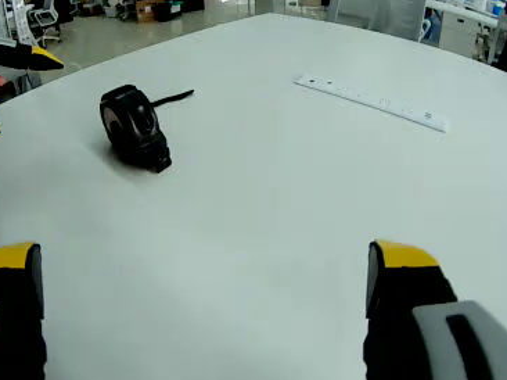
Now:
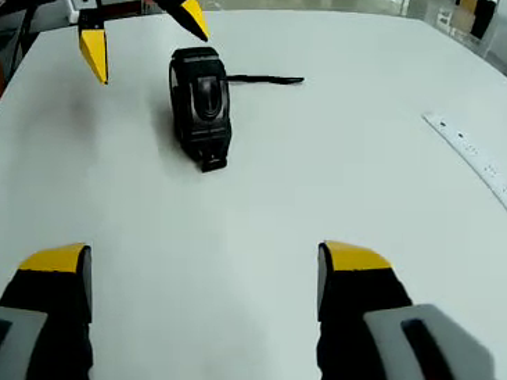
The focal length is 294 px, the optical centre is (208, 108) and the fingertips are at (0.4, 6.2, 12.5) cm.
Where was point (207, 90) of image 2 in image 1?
[141, 112]
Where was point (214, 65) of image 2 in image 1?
[137, 95]
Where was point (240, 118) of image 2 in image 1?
[165, 129]
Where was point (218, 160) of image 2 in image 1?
[166, 159]
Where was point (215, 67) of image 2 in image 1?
[138, 95]
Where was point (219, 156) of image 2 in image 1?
[165, 156]
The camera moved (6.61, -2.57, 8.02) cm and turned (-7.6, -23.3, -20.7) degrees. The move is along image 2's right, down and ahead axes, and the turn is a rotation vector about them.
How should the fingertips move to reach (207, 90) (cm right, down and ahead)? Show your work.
Same point in image 1: (141, 112)
Lens distortion: small
With the camera's turn undone = (141, 112) rotated by (7.6, 23.3, 20.7) degrees = (270, 71)
Shift in x = 270 - 207 = 63 px
Pixels from centre = 270 - 208 = 62 px
Depth = (focal length · move right - pixels from centre · move ahead) / shift = (294 · 6.61 - 62 · 8.02) / 63 = (1943.34 - 497.24) / 63 = 1446.1 / 63 = 23.0 cm
Right of the camera = (x - centre x) · depth / focal length = (207 - 208) · 23.0 / 294 = -0.1 cm
Down from the camera = (y - centre y) · depth / focal length = (90 - 108) · 23.0 / 294 = -1.4 cm
From the fingertips = (right, down, depth) - fingertips = (-0.1, -1.4, 23.0) - (0.4, 6.2, 12.5) = (-0.5, -7.6, 10.5) cm
Between the fingers? no
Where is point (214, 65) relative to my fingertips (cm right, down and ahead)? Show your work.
Same point in image 1: (137, 95)
Lens distortion: small
With the camera's turn undone = (137, 95) rotated by (7.6, 23.3, 20.7) degrees = (272, 53)
Shift in x = 272 - 214 = 58 px
Pixels from centre = 272 - 208 = 64 px
Depth = (focal length · move right - pixels from centre · move ahead) / shift = (294 · 6.61 - 64 · 8.02) / 58 = (1943.34 - 513.28) / 58 = 1430.06 / 58 = 24.7 cm
Right of the camera = (x - centre x) · depth / focal length = (214 - 208) · 24.7 / 294 = 0.5 cm
Down from the camera = (y - centre y) · depth / focal length = (65 - 108) · 24.7 / 294 = -3.6 cm
From the fingertips = (right, down, depth) - fingertips = (0.5, -3.6, 24.7) - (0.4, 6.2, 12.5) = (0.1, -9.8, 12.2) cm
Between the fingers? no
